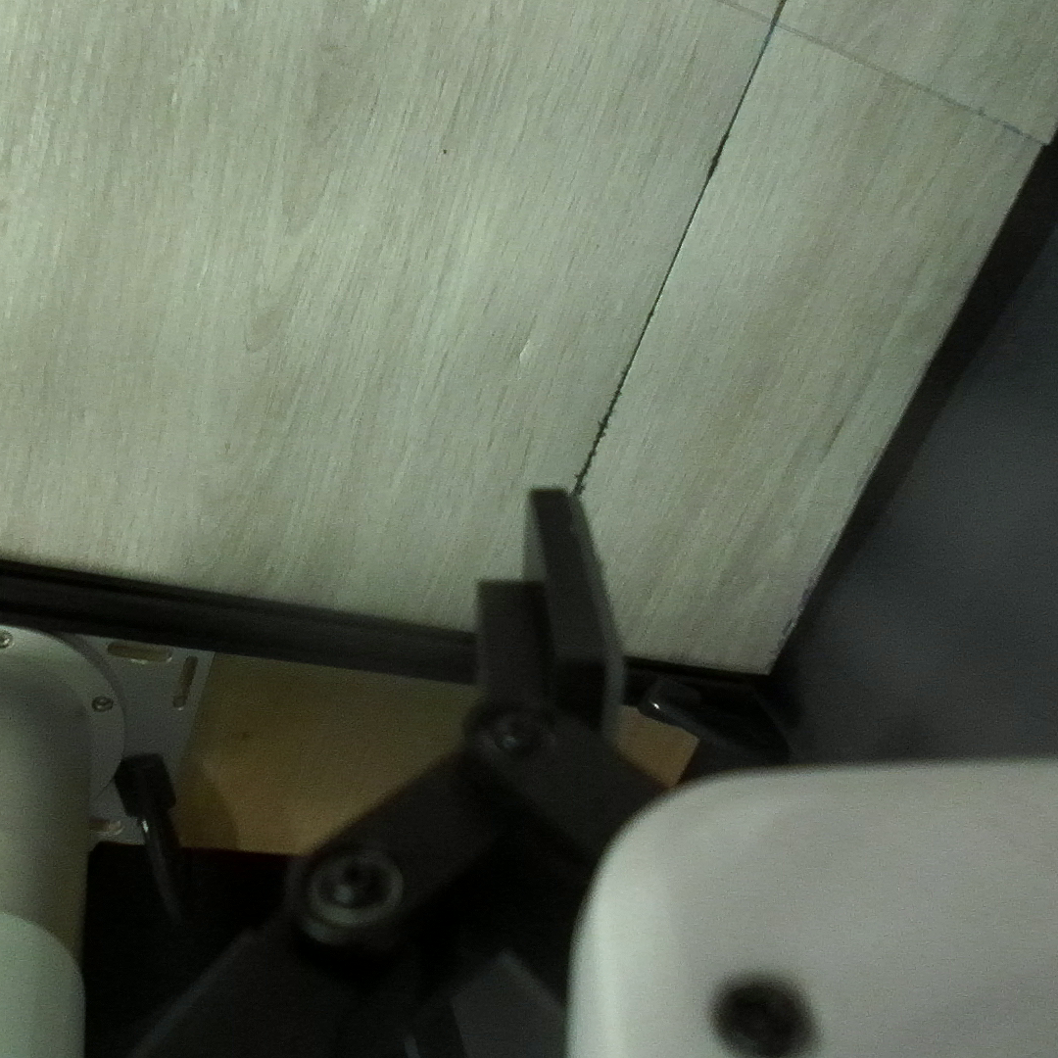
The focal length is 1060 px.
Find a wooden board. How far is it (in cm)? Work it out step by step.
Position in the image: (869, 177)
Endpoints: (659, 656), (908, 84)
Span in pixels = sqrt((908 - 659)**2 + (656 - 84)**2) = 624 px
Physical span ~ 29.4 cm
Depth = focal length * physical span / span in pixels = 1060 * 29.4 / 624 = 49.9 cm
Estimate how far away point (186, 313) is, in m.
0.417
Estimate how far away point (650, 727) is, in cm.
59.3
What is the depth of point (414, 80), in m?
0.398
